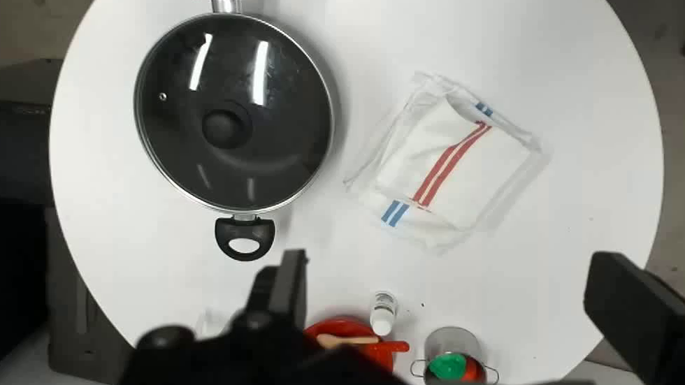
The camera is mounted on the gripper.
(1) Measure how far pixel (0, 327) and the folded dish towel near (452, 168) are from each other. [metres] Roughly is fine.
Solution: about 1.23 m
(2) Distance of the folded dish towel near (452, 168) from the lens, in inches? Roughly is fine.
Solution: about 27 in
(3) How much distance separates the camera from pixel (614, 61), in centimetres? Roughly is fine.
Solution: about 65 cm
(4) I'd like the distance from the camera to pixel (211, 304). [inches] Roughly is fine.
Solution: about 34 in
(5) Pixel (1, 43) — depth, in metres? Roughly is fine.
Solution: about 1.50 m
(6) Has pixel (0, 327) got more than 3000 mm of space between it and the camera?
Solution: no
